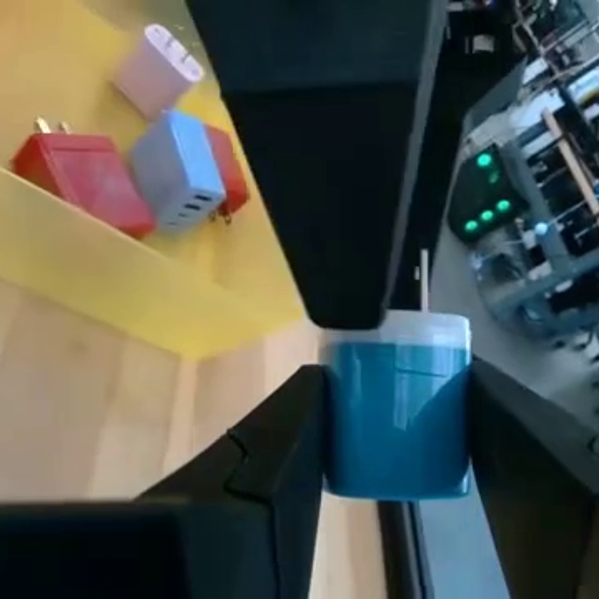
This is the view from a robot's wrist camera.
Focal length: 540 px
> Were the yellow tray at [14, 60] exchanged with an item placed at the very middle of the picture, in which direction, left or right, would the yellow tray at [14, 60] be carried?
Right
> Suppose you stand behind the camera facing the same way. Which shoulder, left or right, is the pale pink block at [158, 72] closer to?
Left
